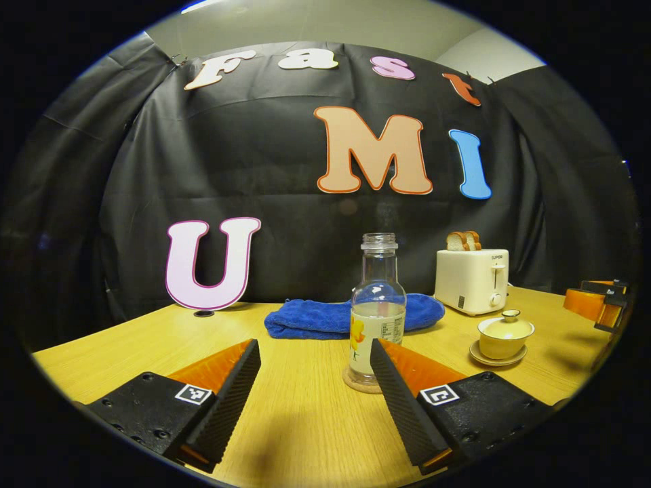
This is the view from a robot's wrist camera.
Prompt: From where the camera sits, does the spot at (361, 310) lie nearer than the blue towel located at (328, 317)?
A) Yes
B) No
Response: A)

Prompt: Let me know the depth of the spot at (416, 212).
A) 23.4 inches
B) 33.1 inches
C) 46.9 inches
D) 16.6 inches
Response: A)

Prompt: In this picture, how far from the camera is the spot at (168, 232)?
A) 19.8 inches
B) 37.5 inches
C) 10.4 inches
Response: A)

